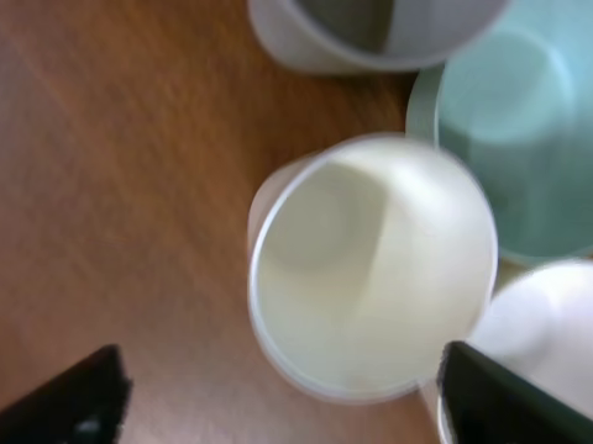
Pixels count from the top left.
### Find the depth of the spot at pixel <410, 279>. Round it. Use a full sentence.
The range from the camera to the spot at pixel <410, 279> is 6 inches.

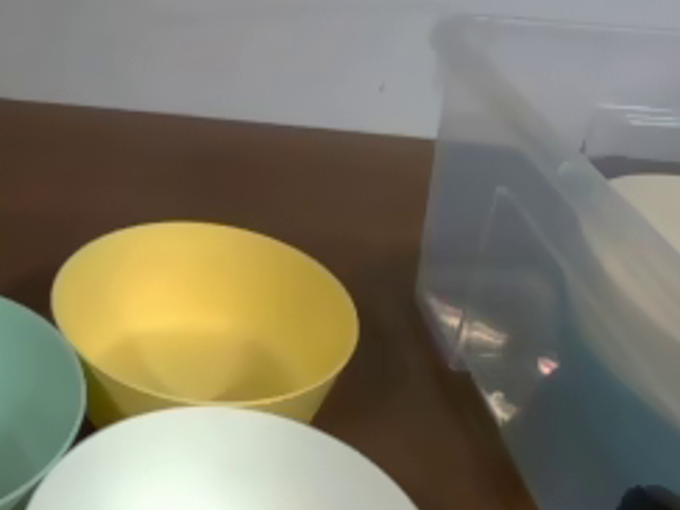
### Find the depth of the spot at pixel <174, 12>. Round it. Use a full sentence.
The range from the camera to the spot at pixel <174, 12> is 23 inches.

